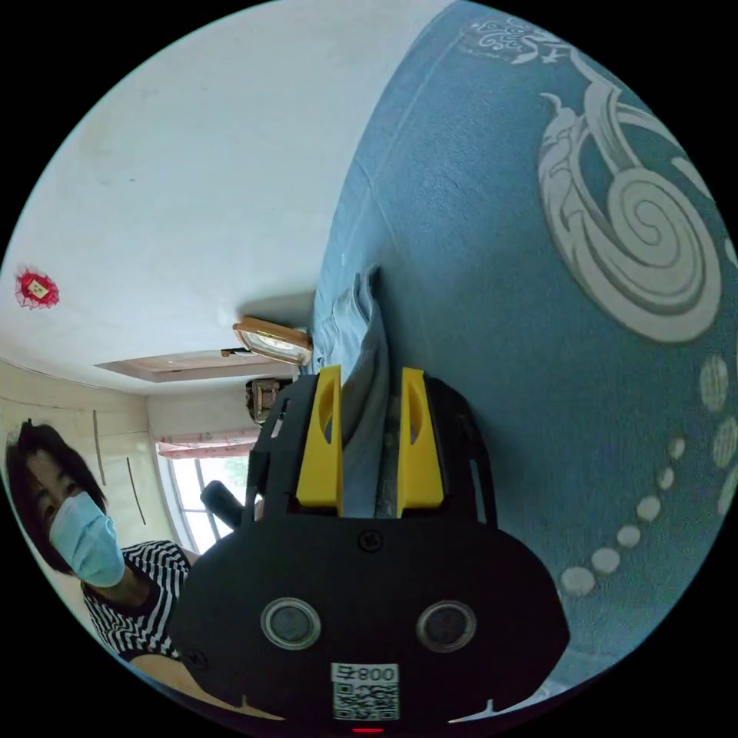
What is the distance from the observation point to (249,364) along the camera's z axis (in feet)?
7.832

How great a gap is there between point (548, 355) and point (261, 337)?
1.094 meters

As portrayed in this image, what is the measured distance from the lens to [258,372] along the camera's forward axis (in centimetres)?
246.4

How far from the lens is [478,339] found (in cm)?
10.5

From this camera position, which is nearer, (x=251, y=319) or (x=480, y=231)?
(x=480, y=231)

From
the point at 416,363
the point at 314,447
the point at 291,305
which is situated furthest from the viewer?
the point at 291,305

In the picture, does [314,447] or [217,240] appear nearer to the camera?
[314,447]

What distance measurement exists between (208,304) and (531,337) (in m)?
1.036

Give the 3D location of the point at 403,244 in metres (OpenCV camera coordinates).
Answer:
(0.025, -0.107, 0.159)

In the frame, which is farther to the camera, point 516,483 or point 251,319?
point 251,319

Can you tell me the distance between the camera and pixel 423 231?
0.132 metres

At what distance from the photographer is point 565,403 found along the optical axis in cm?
6.4

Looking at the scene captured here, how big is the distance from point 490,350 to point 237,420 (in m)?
4.035

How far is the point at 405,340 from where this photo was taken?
0.174 meters

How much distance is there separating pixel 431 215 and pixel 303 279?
70.8 cm

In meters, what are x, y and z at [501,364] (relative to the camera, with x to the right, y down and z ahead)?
(0.061, -0.005, 0.093)

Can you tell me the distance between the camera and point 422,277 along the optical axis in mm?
143

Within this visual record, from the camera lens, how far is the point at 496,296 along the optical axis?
0.296ft

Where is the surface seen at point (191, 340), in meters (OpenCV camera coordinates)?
(-1.085, -0.205, 1.018)

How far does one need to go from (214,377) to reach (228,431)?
56.78 inches

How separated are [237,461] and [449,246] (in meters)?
4.381

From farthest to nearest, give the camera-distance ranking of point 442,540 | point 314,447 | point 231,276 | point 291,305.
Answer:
point 291,305, point 231,276, point 314,447, point 442,540

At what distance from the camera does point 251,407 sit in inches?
107.79
